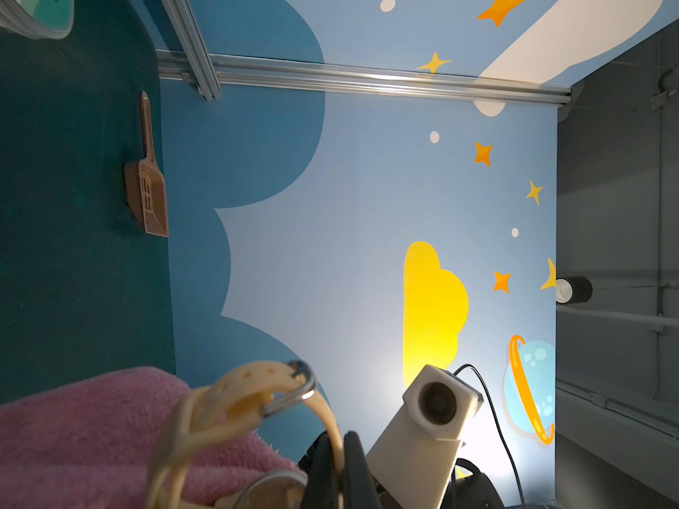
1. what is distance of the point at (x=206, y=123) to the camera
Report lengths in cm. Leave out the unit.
58.2
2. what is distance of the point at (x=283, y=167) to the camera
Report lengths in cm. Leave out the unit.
61.0
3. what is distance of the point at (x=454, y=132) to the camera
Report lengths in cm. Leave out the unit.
68.8
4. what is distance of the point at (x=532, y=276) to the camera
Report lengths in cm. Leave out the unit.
72.6
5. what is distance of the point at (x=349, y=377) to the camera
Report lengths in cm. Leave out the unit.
62.9
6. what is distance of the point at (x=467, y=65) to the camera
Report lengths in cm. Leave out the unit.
64.2
